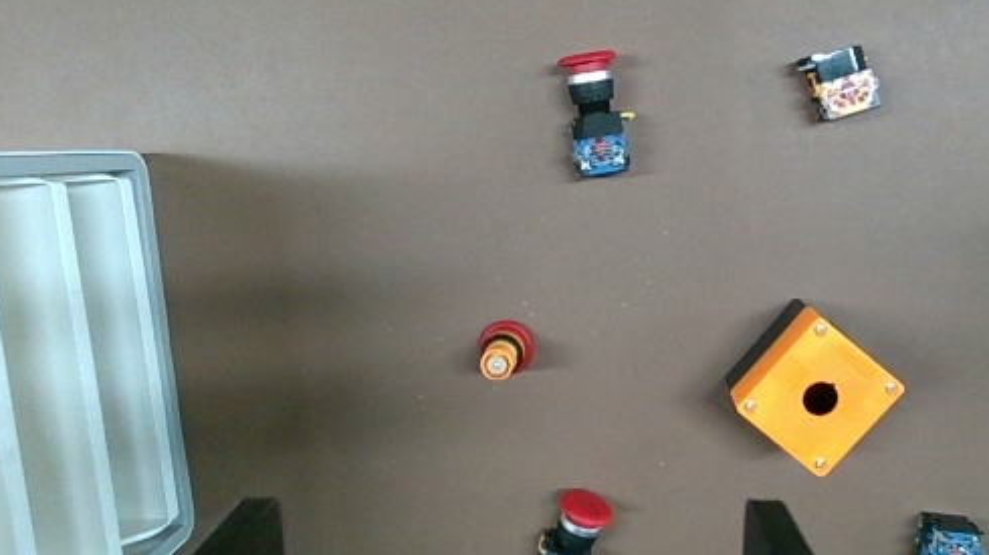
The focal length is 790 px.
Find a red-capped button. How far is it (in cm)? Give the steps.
Pixel: (584, 507)
Opposite edges: (561, 497), (610, 521)
Size in the image = √((610 − 561)² + (521 − 497)²) = 55 px
Real size ≈ 3.7 cm
Distance from the camera = focal length × real size ÷ size in the image = 790 × 3.7 ÷ 55 = 53.1 cm
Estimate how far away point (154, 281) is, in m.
0.547
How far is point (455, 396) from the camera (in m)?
0.554
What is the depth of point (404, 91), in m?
0.523
